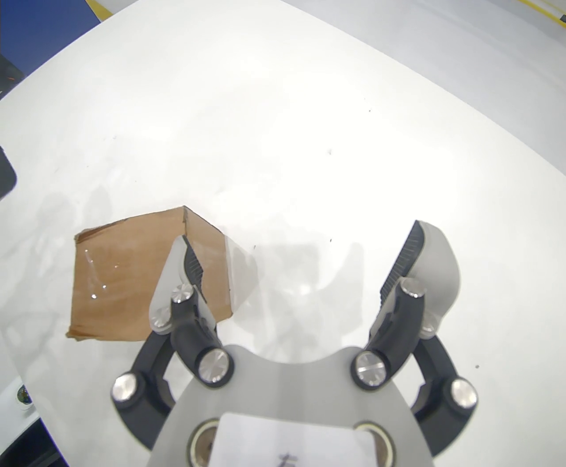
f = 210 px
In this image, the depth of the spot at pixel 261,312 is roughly 20.1 centimeters.
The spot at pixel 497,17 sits 136.6 centimeters from the camera.
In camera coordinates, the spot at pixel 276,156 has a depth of 25.3 centimeters.
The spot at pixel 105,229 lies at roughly 13.9 centimeters from the camera.
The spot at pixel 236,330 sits 19.7 centimeters from the camera.
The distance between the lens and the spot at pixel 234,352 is 6.0 centimeters.
